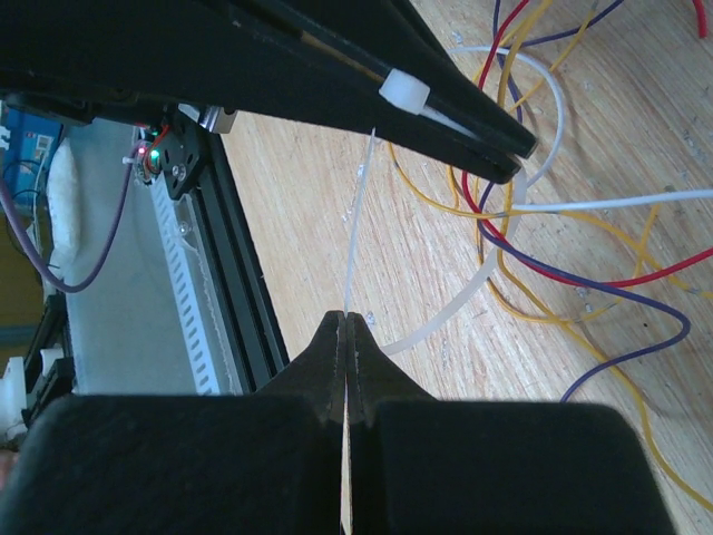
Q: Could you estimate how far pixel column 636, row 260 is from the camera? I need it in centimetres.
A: 15.3cm
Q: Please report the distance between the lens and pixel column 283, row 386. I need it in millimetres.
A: 82mm
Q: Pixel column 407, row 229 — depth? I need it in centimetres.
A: 22.5cm
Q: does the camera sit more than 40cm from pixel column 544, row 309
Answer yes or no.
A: no
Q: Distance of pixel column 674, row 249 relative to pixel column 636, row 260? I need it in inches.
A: 0.5in
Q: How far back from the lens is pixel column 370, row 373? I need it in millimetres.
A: 91mm
